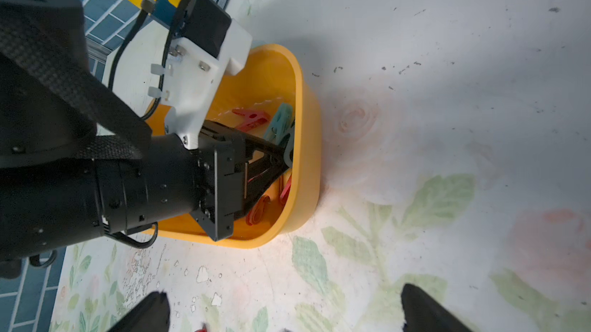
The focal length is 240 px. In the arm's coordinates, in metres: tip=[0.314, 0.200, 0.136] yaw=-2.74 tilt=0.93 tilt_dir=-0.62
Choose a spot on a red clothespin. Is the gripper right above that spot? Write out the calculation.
Red clothespin: pixel (257, 117)
Going straight down, the gripper lands at: (369, 269)
Offset right in the picture ≈ -0.109 m
Offset up in the picture ≈ 0.146 m
Picture right, in the arm's axes = (cos(yaw), sin(yaw)) = (cos(-2.74), sin(-2.74)) = (-0.920, -0.391)
Picture up, in the arm's axes = (-sin(yaw), cos(yaw)) = (0.391, -0.920)
Move = offset right × picture right + offset up × picture up = -0.109 × (-0.920, -0.391) + 0.146 × (0.391, -0.920) = (0.157, -0.092) m
New position = tip + move = (0.314, 0.200) + (0.157, -0.092) = (0.471, 0.108) m
Length of the move = √(0.157² + (-0.092)²) = 0.182 m
Lined up (within 0.02 m)? 0.182 ≥ 0.02, so no
